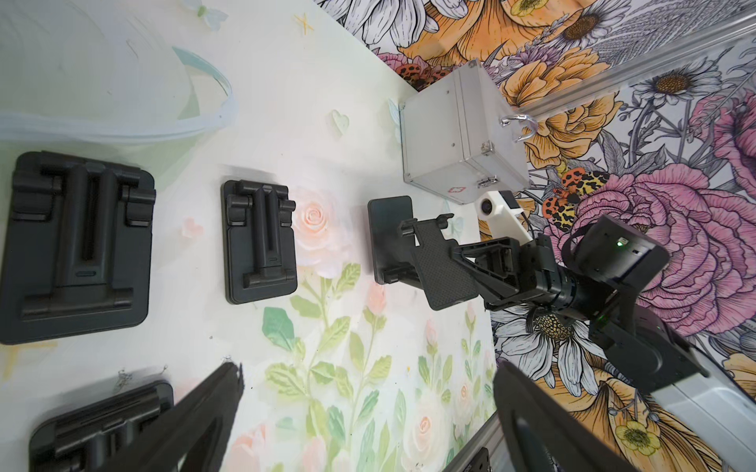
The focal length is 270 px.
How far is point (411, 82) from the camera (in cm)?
60.9
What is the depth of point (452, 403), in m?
0.508
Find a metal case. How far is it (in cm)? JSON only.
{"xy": [463, 151], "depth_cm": 43.1}
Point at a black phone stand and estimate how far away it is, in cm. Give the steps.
Position in the image: (258, 207)
Edges: (224, 242), (294, 239)
Size in the image = √((294 - 224)² + (242 - 239)²) = 70 px
Physical size ≈ 6.9 cm
Depth = focal length · physical size / size in the image = 270 · 6.9 / 70 = 26.6 cm
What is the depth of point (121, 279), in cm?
18.9
